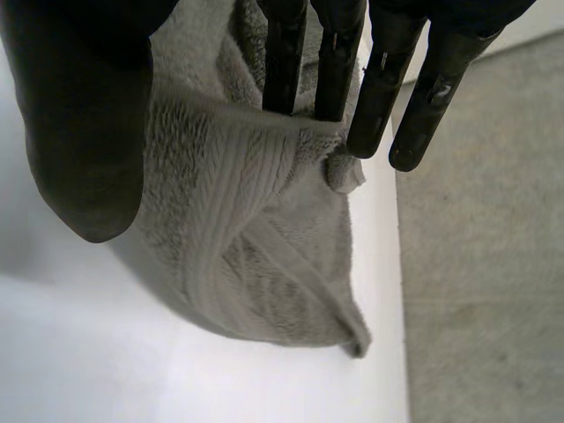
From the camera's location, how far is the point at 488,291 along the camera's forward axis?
23.59 inches

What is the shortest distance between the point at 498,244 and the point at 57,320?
0.69 m

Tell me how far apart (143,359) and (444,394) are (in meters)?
0.57

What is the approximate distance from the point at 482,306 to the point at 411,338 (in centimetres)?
13.4

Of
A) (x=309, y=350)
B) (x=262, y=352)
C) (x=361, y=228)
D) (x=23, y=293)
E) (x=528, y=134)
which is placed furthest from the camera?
(x=528, y=134)

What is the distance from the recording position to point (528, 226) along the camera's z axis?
0.61m

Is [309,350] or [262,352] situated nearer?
[262,352]

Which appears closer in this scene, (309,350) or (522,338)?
(309,350)

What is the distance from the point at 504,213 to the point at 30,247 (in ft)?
2.37

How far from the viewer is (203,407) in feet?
0.67

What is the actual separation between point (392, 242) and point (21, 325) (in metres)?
0.63

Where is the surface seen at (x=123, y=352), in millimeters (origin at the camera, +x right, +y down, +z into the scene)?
(-77, 71, 170)

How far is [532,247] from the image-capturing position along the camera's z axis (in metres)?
0.59

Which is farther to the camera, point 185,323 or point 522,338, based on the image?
point 522,338

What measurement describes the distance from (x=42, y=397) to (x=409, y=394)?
605 mm

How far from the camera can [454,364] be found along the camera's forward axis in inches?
22.71

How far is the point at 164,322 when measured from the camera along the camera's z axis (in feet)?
0.64

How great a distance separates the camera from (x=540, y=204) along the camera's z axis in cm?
61.7

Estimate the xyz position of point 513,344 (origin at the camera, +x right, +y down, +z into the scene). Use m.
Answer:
(0.374, 0.216, 0.548)

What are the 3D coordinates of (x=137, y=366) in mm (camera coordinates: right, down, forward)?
(-72, 80, 174)

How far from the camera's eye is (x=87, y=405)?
0.15 meters

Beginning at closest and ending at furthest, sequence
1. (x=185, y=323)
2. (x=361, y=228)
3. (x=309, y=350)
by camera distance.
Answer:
(x=185, y=323), (x=309, y=350), (x=361, y=228)

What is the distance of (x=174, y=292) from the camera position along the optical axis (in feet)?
0.66
